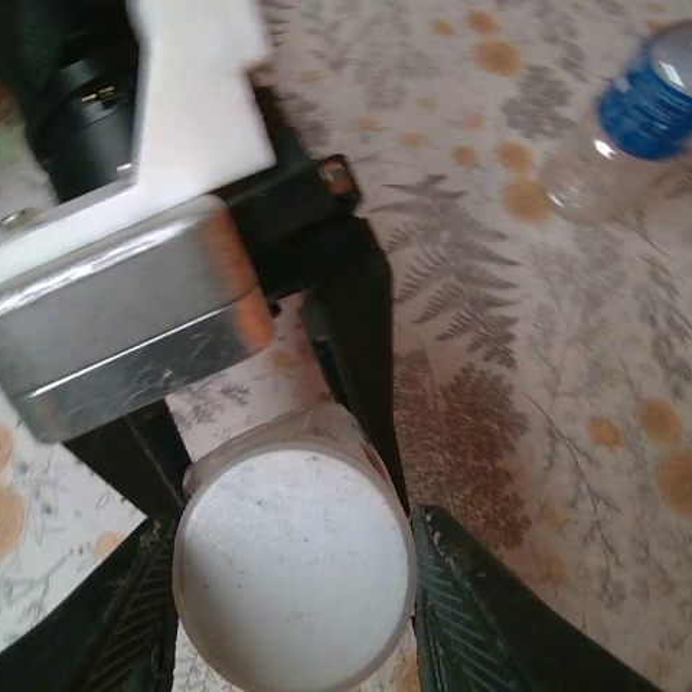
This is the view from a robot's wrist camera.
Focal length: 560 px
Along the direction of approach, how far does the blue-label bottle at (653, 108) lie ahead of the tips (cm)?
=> About 27.2 centimetres, forward only.
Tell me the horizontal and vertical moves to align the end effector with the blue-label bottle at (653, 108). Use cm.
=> 20.8 centimetres right and 5.2 centimetres up.
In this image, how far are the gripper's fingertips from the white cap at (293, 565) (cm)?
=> It's 0.7 centimetres.
